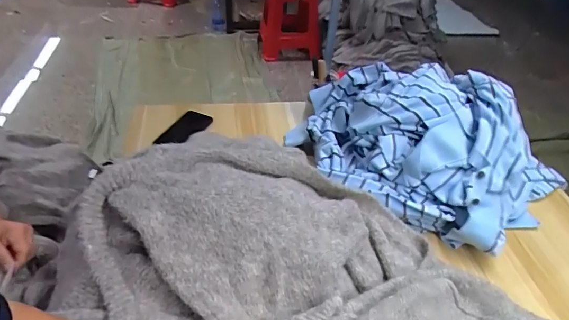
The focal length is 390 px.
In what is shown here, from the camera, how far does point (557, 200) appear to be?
2.811 ft

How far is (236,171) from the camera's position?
0.58 meters

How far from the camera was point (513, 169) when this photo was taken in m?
0.73

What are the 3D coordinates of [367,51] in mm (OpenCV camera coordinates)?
(528, -693, 2464)

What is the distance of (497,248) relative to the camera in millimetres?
699

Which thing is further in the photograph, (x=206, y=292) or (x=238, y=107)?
(x=238, y=107)

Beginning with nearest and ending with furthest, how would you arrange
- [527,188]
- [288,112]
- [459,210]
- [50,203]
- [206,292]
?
[206,292], [459,210], [527,188], [288,112], [50,203]

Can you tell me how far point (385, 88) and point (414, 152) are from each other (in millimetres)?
202

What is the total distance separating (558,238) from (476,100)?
0.33 metres

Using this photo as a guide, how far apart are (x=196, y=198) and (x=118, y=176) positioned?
137mm

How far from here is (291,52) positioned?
261.2cm

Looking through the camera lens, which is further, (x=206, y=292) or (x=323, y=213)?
(x=323, y=213)

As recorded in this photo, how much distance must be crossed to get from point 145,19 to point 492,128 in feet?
7.68

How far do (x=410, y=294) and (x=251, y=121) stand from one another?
70.4 cm

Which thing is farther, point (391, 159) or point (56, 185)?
point (56, 185)

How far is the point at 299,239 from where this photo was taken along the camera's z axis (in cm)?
51.9

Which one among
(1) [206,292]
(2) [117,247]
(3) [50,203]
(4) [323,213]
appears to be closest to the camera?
(1) [206,292]

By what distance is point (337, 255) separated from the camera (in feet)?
1.76

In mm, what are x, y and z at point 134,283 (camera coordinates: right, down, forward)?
(-181, 149, 482)

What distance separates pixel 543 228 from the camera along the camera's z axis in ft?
2.60

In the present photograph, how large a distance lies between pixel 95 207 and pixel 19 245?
0.570 feet

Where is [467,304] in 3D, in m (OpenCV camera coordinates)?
(0.278, 0.220, 0.589)

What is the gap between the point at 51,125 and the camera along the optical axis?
193.8 centimetres
